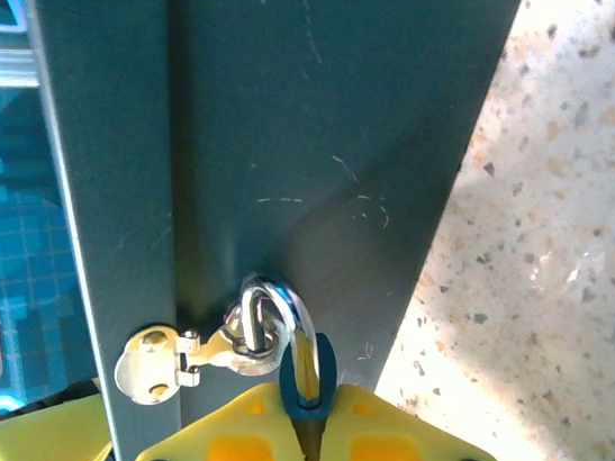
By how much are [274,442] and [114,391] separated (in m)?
0.036

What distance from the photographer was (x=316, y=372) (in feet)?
0.256

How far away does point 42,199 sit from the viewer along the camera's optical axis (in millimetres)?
689

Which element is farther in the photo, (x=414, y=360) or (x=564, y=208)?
(x=414, y=360)

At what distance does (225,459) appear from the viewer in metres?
0.070

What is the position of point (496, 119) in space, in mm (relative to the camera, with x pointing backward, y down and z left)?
(-83, -21, -36)

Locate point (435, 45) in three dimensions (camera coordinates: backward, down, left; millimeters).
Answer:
(-73, -30, -21)

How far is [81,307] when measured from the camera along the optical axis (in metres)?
0.698

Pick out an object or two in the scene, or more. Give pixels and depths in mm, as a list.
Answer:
- padlock (309, 387): 77 mm
- silver hasp (160, 362): 82 mm
- silvery shackle (292, 310): 79 mm
- printed box (283, 142): 72 mm

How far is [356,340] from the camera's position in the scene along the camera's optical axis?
11.4cm

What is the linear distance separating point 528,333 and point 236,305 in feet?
0.182

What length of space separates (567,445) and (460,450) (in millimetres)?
26

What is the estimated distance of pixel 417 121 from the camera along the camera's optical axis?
0.081 metres

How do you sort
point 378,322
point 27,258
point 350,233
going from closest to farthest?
point 350,233 < point 378,322 < point 27,258

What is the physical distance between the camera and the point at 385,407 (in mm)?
78

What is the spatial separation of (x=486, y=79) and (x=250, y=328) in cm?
6.5

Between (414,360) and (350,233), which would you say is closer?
(350,233)

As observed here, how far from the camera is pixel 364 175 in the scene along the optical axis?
83 millimetres
